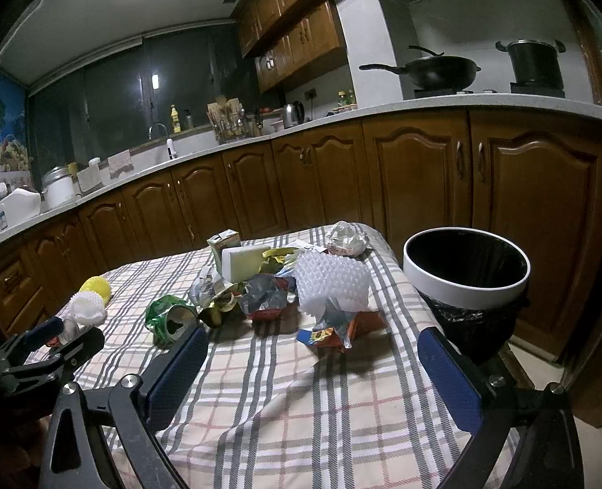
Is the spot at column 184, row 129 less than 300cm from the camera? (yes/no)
Yes
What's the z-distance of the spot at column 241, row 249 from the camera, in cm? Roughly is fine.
Approximately 35cm
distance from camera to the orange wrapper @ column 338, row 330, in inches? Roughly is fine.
Approximately 7in
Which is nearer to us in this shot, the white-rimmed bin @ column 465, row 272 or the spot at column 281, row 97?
The white-rimmed bin @ column 465, row 272
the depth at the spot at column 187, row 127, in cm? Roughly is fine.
Approximately 173cm
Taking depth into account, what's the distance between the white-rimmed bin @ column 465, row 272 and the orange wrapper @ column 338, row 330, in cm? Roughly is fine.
Approximately 31cm
